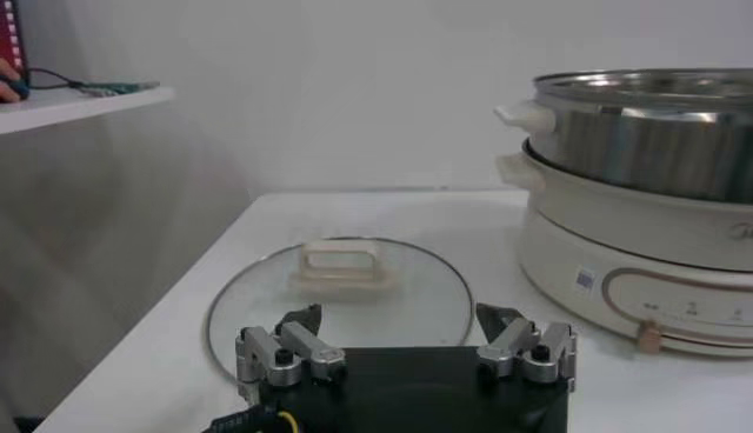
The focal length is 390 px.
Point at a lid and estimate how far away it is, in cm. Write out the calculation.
Location: (388, 288)
Edges: (207, 319), (463, 282)
Apparent size = √((463 - 207)² + (319 - 282)²) = 259 px
Physical size ≈ 28.5 cm
Distance from the camera = focal length · physical size / apparent size = 390 · 28.5 / 259 = 42.9 cm
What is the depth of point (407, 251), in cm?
52.1
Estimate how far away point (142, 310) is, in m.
0.901
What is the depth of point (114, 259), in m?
0.847
